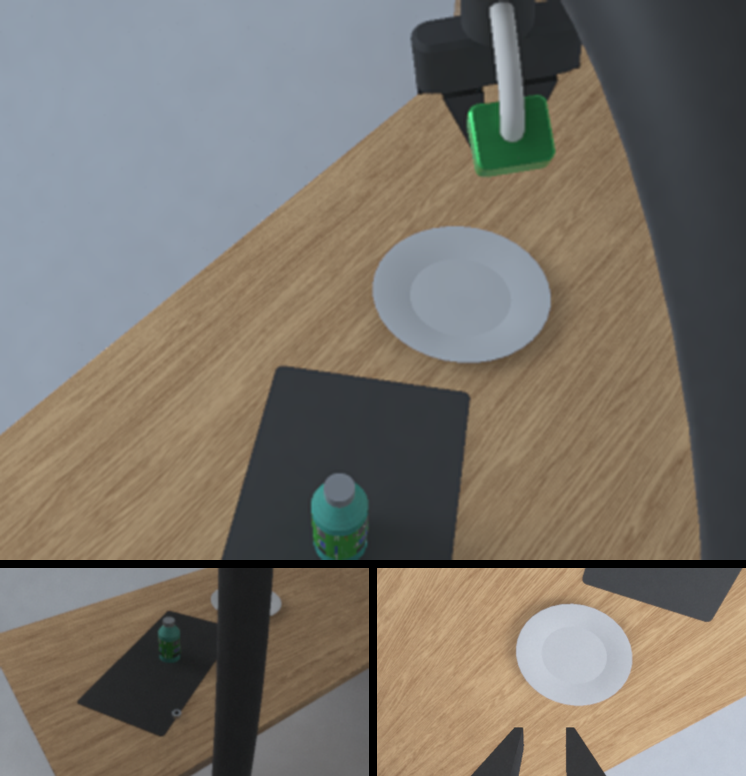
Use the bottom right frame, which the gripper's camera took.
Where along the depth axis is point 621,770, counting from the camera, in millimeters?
About 1795 millimeters.

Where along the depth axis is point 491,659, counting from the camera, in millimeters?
About 662 millimeters.

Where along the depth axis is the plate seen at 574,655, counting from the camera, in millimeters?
About 618 millimeters.

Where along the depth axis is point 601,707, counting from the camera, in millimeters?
About 683 millimeters.

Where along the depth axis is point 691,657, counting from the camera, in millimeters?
About 582 millimeters.

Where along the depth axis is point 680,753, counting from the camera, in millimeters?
About 1649 millimeters.

